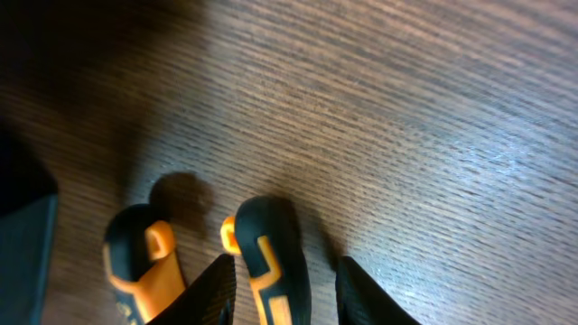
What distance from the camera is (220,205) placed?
96mm

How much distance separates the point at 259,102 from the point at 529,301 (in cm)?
11.1

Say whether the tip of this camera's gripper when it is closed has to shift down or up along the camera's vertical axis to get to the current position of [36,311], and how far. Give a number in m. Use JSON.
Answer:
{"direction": "down", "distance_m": 0.026}

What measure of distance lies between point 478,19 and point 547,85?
0.026m

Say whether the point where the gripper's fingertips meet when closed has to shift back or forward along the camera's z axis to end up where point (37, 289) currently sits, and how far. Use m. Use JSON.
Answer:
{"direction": "forward", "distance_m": 0.018}

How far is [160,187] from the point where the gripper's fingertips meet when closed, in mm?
49

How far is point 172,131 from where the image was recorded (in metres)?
0.089

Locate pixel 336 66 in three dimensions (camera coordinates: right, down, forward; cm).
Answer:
(1.3, -2.5, 7.8)

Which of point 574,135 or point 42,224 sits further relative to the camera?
point 42,224

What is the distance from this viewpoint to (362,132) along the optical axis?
84 mm

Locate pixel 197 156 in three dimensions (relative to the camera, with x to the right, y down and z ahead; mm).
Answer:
(-28, -2, 91)

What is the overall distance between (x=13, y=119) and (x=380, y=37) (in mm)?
113

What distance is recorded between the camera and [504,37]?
0.237 feet

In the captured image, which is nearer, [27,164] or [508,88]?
[508,88]

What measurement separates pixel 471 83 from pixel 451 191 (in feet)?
0.104

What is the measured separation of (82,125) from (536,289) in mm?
156

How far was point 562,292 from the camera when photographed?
0.314 ft

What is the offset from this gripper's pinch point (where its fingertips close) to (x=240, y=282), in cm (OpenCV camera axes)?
(-1.6, 0.9, 1.1)

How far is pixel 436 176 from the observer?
86 millimetres

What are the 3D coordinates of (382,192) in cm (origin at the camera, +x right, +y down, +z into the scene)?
(2.9, 1.0, 8.9)

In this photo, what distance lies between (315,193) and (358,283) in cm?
2.9

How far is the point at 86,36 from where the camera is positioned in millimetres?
81

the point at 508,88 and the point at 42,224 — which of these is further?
the point at 42,224

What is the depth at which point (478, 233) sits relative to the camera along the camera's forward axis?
3.59 inches

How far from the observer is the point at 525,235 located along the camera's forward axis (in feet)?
0.295
